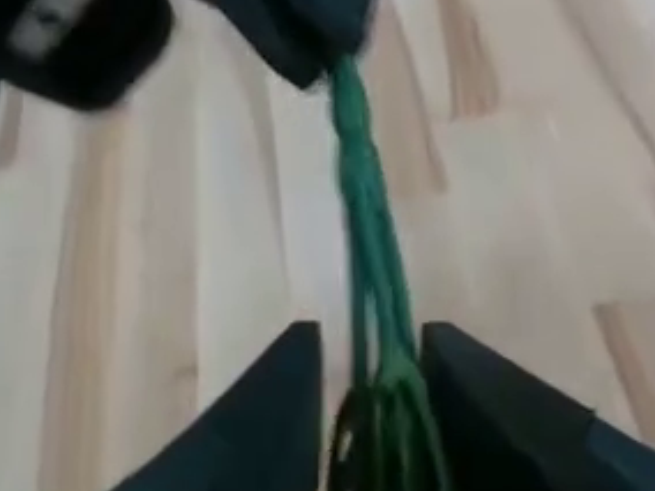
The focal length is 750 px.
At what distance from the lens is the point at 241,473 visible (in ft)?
0.207

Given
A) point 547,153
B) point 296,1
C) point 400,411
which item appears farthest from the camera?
point 547,153

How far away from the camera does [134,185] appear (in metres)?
0.429

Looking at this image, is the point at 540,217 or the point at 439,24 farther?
the point at 439,24

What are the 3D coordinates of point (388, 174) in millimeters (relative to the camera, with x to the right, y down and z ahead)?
(32, -38, 396)

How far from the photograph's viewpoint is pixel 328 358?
1.106 ft

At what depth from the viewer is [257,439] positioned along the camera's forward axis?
69mm

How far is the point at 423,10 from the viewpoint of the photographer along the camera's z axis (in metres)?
0.474

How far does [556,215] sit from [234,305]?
16.2 cm

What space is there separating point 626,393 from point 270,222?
0.189 metres

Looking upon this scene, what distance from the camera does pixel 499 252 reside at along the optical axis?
353mm

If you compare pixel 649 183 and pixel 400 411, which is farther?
pixel 649 183

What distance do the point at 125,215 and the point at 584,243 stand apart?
0.242m

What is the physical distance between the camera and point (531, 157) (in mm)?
384

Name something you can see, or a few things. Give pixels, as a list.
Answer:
- stem (374, 367)

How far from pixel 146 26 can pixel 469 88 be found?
0.257 m

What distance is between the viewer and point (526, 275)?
0.343 meters

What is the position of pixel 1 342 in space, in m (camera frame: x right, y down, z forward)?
(-0.167, 0.049, 0.379)
